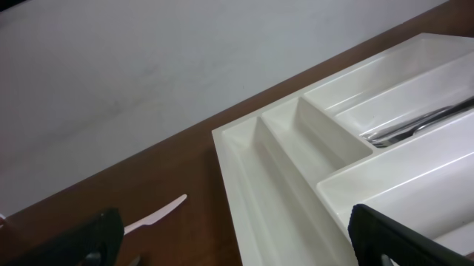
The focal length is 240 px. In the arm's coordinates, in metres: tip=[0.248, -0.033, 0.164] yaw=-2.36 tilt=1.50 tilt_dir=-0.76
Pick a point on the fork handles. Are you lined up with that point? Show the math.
Fork handles: pixel (415, 123)
Spot straight below the gripper: below the image
Gap right in the image ~ 0.199 m
Gap up in the image ~ 0.231 m
Image right, in the arm's axes = (cos(yaw), sin(yaw)) = (cos(-2.36), sin(-2.36)) = (-0.710, -0.704)
Image up, in the arm's axes = (-sin(yaw), cos(yaw)) = (0.704, -0.710)
Move = gap right * image right + gap up * image up = 0.199 * (-0.710, -0.704) + 0.231 * (0.704, -0.710) = (0.021, -0.304) m
New position = tip + move = (0.248, -0.033) + (0.021, -0.304) = (0.269, -0.337) m
Distance to move = sqrt(0.021**2 + (-0.304)**2) = 0.305 m
Lined up (within 0.02 m)? 0.305 >= 0.02, so no
